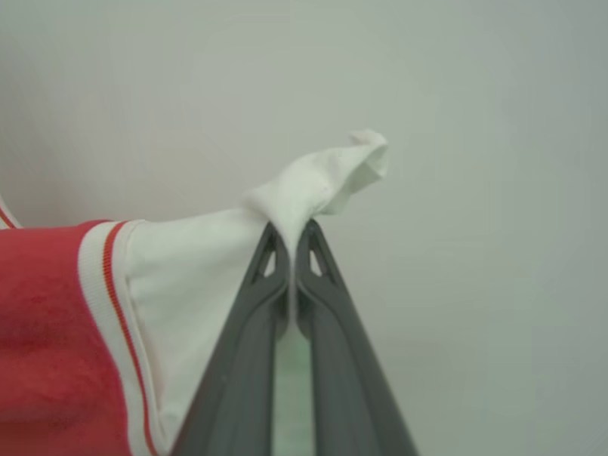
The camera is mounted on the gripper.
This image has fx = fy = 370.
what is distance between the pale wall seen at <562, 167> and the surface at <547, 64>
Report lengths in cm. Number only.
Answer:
6
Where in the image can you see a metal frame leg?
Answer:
no metal frame leg in this image
